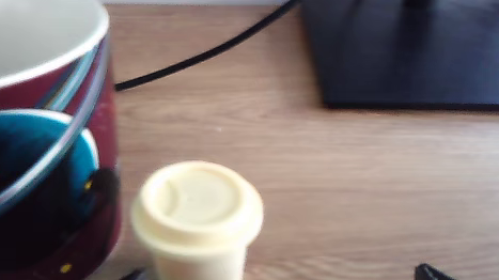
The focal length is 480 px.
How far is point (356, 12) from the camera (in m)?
0.358
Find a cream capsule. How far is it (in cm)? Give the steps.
Pixel: (196, 236)
Edges: (131, 217), (246, 256)
Size in the image = sqrt((246 - 131)^2 + (256 - 217)^2) = 121 px
True size ≈ 3.5 cm
Depth = focal length * true size / size in the image = 480 * 3.5 / 121 = 13.9 cm
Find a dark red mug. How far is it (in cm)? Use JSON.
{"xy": [10, 140], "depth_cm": 11.6}
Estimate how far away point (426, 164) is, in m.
0.228
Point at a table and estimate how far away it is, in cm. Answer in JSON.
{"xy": [384, 203], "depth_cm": 20.5}
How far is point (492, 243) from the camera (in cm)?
18.8
